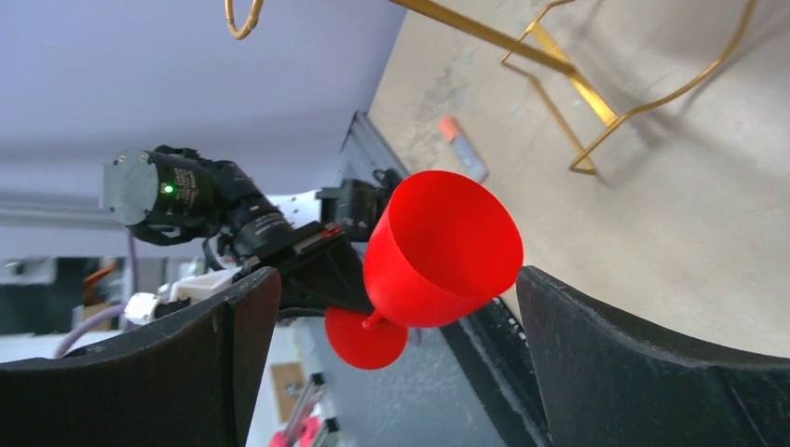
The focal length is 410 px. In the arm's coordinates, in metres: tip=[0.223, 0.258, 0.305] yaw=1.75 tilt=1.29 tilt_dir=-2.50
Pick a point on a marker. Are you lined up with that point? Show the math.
Marker: at (456, 139)
Where the gripper would land if it went straight down: (720, 278)
Offset right in the picture: about -0.275 m
Offset up in the picture: about 0.193 m
Picture right, in the arm's axes = (cos(yaw), sin(yaw)) = (cos(1.75), sin(1.75)) = (-0.178, 0.984)
Picture up, in the arm's axes = (-sin(yaw), cos(yaw)) = (-0.984, -0.178)
Move = offset right * picture right + offset up * picture up = -0.275 * (-0.178, 0.984) + 0.193 * (-0.984, -0.178) = (-0.141, -0.305) m
New position = tip + move = (0.223, 0.258) + (-0.141, -0.305) = (0.082, -0.047) m
Length of the move = sqrt((-0.141)^2 + (-0.305)^2) = 0.336 m
Lined up (within 0.02 m)? 0.336 >= 0.02, so no
